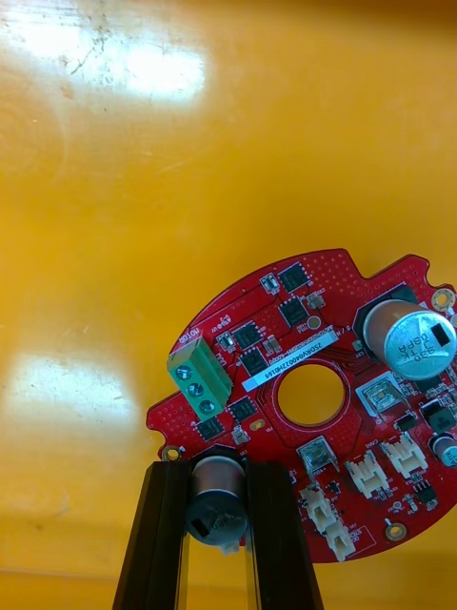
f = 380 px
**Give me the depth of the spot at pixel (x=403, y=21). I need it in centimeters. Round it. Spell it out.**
Eleven centimetres.

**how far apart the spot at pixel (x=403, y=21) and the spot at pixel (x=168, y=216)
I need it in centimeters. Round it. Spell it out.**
Nine centimetres.

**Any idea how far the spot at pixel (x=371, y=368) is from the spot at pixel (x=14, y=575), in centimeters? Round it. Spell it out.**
Twenty-one centimetres.

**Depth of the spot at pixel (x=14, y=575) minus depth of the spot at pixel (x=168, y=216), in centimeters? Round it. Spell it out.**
Six centimetres.

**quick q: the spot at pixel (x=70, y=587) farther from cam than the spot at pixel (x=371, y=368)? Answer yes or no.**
Yes.

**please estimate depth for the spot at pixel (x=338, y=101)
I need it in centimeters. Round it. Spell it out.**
Eleven centimetres.

